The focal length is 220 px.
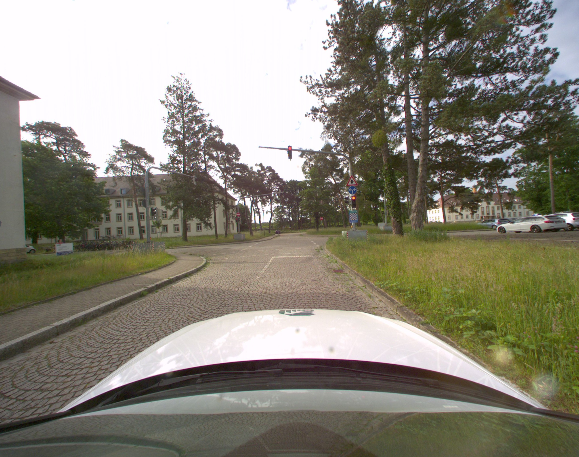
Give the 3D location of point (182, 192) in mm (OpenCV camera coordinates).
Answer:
(-14465, -4540, 28271)

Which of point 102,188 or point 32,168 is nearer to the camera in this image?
point 32,168

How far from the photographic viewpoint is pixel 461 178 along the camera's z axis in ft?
50.9

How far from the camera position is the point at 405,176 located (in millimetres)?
20699

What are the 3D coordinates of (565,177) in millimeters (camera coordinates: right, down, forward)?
(67330, -12063, 53592)

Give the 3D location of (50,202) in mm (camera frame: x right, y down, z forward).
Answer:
(-27879, -2765, 24862)

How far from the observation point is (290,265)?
8.93m

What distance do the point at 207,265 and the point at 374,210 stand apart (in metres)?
39.5

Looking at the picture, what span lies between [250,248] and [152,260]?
30.6 ft

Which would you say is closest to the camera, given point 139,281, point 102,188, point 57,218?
point 139,281

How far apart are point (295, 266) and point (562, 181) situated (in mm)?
84741

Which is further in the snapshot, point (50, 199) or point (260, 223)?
point (260, 223)

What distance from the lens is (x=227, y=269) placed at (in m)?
8.98

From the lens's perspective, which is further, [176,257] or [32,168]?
[32,168]

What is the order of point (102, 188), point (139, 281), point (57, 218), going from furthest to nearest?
1. point (102, 188)
2. point (57, 218)
3. point (139, 281)

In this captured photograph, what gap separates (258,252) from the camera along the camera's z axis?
15.3 m

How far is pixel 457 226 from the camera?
30.5 m

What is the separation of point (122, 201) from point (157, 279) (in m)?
63.2

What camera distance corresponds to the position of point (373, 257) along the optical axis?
677cm

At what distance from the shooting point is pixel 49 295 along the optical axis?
207 inches

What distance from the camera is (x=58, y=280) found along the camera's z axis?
19.8 feet

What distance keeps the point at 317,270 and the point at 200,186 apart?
2500cm

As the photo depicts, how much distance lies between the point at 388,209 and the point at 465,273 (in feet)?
43.0
